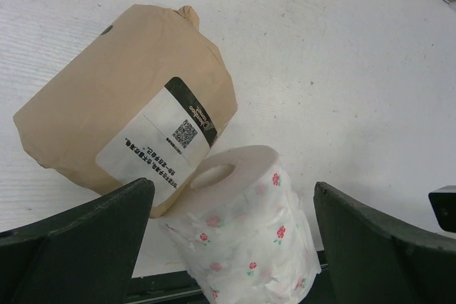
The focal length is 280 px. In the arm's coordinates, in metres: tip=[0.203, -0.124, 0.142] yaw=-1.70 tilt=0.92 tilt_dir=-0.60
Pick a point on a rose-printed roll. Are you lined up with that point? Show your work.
Rose-printed roll: pixel (234, 224)
Spot straight below the gripper: (196, 171)
Error right in the image: about 0.020 m
Error up in the image: about -0.035 m
Image right, in the arm's axes = (cos(yaw), sin(yaw)) = (cos(-1.70), sin(-1.70)) = (-0.129, -0.992)
Image up, in the arm's axes = (-sin(yaw), cos(yaw)) = (0.992, -0.129)
Move = error right * image right + error up * image up = 0.020 * (-0.129, -0.992) + (-0.035) * (0.992, -0.129) = (-0.037, -0.015) m
Target = tip + move = (0.203, -0.124) + (-0.037, -0.015) = (0.166, -0.139) m
Distance to move = sqrt((-0.037)^2 + (-0.015)^2) = 0.040 m
Lined up (within 0.02 m)? 0.040 >= 0.02, so no
